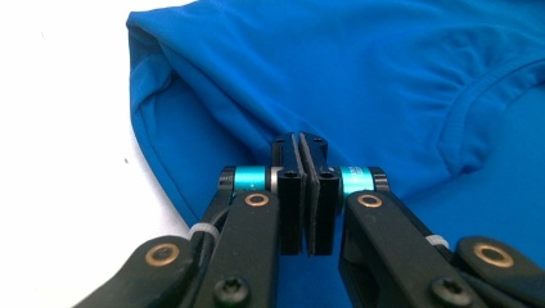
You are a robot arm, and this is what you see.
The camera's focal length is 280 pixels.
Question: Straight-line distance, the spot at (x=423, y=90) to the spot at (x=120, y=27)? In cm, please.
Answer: 17.8

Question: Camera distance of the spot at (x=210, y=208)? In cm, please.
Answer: 8.1

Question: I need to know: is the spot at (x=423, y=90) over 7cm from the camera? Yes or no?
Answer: Yes

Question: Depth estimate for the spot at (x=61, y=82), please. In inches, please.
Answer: 5.2

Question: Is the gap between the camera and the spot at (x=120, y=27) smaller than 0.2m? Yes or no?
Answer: Yes

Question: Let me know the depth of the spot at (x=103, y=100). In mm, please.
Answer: 130

